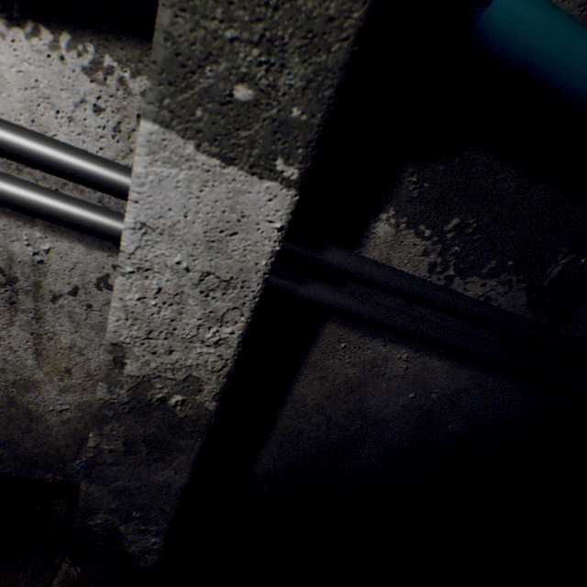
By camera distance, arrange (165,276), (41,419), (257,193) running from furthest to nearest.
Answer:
(41,419)
(165,276)
(257,193)

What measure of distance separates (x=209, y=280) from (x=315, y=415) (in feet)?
2.31

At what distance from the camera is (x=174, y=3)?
39 centimetres

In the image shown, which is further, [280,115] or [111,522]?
[111,522]

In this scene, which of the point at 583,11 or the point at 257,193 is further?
the point at 583,11

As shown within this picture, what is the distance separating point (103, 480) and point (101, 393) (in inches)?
11.9

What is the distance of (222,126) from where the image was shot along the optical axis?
0.46m

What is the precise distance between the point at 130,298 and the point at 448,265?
0.81m

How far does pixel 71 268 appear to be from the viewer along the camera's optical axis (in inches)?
29.7

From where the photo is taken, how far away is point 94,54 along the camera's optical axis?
0.58 metres

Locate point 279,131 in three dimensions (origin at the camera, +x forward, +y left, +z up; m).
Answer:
(0.47, 0.02, 0.26)

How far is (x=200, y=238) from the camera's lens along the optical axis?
20.9 inches

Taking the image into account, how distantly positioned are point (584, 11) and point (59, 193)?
1117 mm

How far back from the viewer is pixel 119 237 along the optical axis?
24.0 inches

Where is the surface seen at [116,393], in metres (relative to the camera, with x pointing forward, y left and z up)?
(0.66, 0.40, -0.23)

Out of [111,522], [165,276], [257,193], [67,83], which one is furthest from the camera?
[111,522]

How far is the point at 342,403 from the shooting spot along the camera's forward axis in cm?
103

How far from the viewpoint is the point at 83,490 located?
0.79 meters

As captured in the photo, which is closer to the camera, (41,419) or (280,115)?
(280,115)

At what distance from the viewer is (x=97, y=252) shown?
29.2 inches

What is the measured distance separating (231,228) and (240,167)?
104 mm

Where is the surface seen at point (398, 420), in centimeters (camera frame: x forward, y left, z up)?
(109, -39, -47)

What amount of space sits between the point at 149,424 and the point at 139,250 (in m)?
0.44
